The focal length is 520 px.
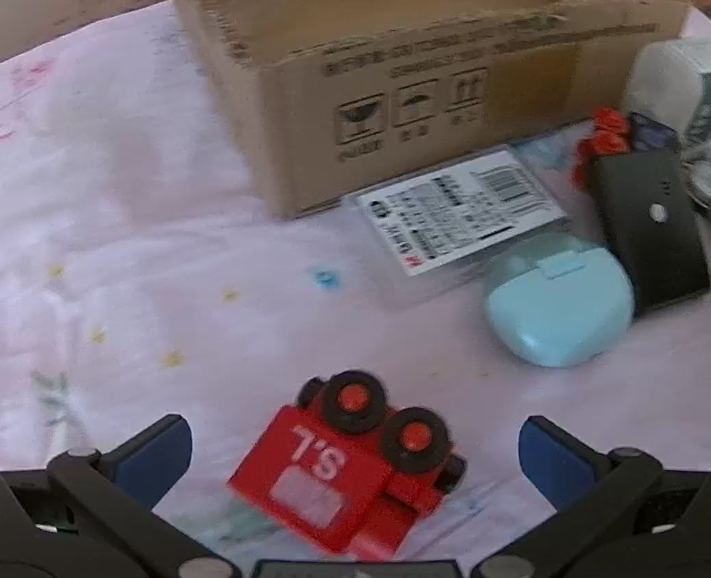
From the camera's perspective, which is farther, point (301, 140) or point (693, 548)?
point (301, 140)

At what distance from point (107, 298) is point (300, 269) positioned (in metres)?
0.078

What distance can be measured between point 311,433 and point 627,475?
0.081 m

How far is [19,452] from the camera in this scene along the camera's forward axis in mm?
148

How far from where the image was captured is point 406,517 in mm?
129

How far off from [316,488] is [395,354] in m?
0.064

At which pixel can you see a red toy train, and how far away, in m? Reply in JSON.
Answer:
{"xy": [349, 477], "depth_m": 0.127}

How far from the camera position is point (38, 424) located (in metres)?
0.155

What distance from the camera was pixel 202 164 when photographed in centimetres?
23.0

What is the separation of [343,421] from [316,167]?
0.100m

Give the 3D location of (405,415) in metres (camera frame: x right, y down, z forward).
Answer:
(0.014, 0.034, 0.136)

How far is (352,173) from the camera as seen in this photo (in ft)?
0.667

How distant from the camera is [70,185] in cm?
22.2

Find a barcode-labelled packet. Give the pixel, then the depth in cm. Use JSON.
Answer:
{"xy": [466, 208], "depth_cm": 20.2}

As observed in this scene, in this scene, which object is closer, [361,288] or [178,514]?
[178,514]

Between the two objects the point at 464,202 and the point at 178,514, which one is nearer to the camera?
the point at 178,514

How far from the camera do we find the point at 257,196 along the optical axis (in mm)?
217

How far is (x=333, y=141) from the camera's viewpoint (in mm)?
185

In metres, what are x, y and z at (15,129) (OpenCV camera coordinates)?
(-0.211, -0.100, 0.256)
